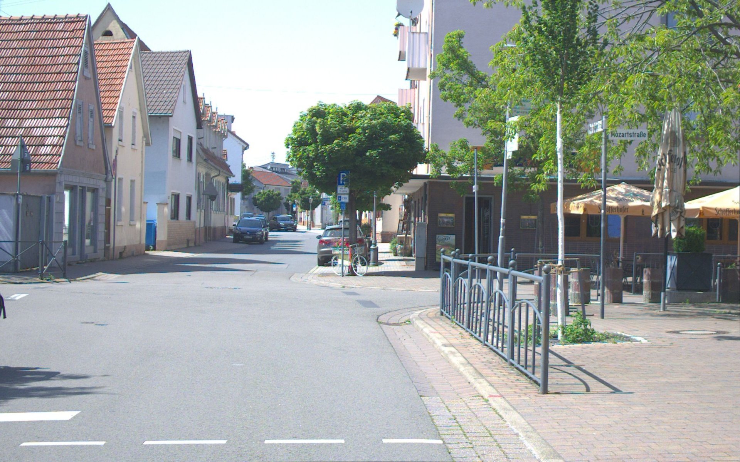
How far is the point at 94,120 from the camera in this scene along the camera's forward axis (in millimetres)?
39936

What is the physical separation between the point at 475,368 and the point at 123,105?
112ft

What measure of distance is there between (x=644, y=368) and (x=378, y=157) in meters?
24.8

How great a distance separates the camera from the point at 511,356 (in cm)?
1337

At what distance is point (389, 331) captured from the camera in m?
18.3

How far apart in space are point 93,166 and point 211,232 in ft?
88.7

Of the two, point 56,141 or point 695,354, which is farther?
point 56,141

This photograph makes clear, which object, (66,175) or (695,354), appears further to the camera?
(66,175)

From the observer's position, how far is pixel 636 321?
1876 cm

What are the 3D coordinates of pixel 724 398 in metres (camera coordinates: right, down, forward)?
(2.83, 1.36, 10.48)

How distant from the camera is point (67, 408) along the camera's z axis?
10.3m

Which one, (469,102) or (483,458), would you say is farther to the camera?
(469,102)

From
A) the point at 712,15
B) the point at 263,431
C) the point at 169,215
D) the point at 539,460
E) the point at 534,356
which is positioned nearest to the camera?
the point at 539,460

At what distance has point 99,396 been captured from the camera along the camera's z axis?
11111 mm

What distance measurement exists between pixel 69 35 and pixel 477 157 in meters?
14.2

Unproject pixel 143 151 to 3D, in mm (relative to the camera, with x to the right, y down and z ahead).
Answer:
(-8207, -2722, 48470)

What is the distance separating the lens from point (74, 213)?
3820 cm

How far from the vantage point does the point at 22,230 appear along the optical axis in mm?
33374

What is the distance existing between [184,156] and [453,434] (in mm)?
50202

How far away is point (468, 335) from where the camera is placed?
16540mm

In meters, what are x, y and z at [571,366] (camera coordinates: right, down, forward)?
(1.98, 1.35, 12.84)

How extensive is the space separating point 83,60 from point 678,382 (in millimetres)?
31078

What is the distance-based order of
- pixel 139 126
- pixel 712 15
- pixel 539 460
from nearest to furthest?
1. pixel 539 460
2. pixel 712 15
3. pixel 139 126
